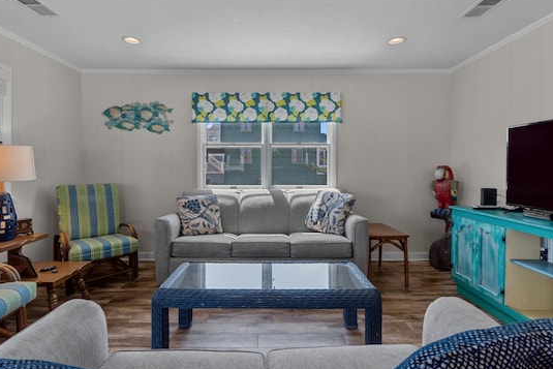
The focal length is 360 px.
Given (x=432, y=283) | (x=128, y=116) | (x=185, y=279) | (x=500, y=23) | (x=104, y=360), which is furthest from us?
(x=128, y=116)

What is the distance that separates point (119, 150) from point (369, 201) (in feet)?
10.7

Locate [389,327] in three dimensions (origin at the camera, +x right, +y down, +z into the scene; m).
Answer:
(0.83, 1.05, 2.71)

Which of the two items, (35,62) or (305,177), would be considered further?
(305,177)

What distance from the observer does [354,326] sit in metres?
2.66

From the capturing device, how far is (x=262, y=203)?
13.7ft

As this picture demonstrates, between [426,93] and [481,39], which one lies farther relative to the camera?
[426,93]

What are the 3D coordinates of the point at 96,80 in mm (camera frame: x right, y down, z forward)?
(-2296, -1334, 4460)

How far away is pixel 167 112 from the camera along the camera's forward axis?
450cm

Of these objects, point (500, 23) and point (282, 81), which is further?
point (282, 81)

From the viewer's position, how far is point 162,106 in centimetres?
449

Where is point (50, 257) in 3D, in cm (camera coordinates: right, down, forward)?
(-256, 83, 401)

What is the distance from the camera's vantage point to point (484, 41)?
140 inches

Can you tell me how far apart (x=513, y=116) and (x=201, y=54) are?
10.5 ft

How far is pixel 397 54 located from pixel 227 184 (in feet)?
8.30

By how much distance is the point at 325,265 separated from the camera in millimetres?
2827

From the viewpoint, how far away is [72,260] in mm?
3329

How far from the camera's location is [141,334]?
2.55m

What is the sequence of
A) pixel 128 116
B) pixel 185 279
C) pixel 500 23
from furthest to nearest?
pixel 128 116 → pixel 500 23 → pixel 185 279

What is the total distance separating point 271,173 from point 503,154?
100.0 inches

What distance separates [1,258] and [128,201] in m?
1.53

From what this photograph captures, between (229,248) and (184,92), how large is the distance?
216cm

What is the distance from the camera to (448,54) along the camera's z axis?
3.93m
